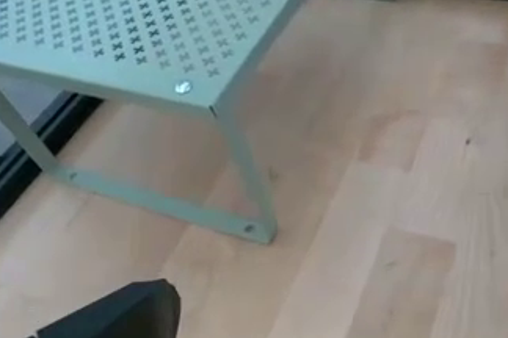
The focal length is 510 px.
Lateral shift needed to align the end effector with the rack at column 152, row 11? Left: 0.106 m
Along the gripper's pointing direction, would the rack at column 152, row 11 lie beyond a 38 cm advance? No
